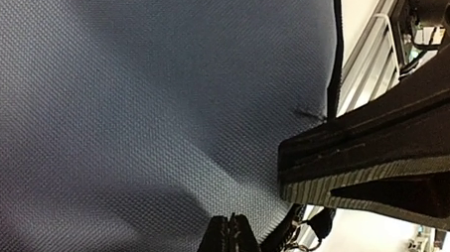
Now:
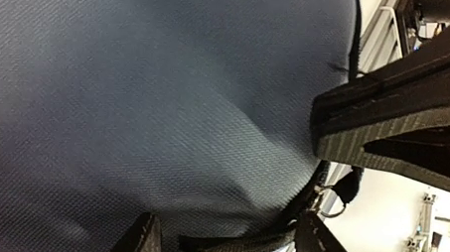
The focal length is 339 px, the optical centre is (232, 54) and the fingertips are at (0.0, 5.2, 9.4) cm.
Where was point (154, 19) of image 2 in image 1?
[125, 62]
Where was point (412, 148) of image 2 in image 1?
[385, 186]
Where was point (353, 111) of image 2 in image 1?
[317, 160]
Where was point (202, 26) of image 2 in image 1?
[173, 68]
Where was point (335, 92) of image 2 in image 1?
[300, 138]
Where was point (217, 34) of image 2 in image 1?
[188, 76]
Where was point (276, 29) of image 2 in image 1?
[250, 67]
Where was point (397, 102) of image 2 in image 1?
[363, 152]
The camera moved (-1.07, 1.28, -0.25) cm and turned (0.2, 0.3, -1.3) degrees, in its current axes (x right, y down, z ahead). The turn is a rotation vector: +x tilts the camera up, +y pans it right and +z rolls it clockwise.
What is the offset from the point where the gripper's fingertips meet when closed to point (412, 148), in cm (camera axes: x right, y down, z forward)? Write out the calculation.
Same point in image 1: (385, 186)
Lens distortion: too large to triangulate
Depth ≈ 10.2 cm
Right of the camera ≈ 6.2 cm
Down from the camera ≈ 3.2 cm
Offset = (right, down, depth) − fingertips = (6.2, 3.2, 10.2) − (0.0, 5.2, 9.4) = (6.2, -2.0, 0.8) cm
Between the fingers? no
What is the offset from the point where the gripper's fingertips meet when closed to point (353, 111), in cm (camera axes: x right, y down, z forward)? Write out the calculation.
Same point in image 1: (317, 160)
Lens distortion: small
Without the rotation = (317, 160) rotated by (-0.2, -0.3, 1.3) degrees = (313, 163)
Shift in y = 163 − 111 = 52 px
Pixels from centre = 163 − 54 = 109 px
Depth = (focal length × move down − pixels from centre × move ahead) ÷ shift = (339 × 1.28 − 109 × (-0.25)) ÷ 52 = (433.92 − (-27.25)) ÷ 52 = 461.17 ÷ 52 = 8.9 cm
Right of the camera ≈ 3.3 cm
Down from the camera ≈ 1.6 cm
Offset = (right, down, depth) − fingertips = (3.3, 1.6, 8.9) − (0.0, 5.2, 9.4) = (3.3, -3.6, -0.5) cm
Between the fingers? no
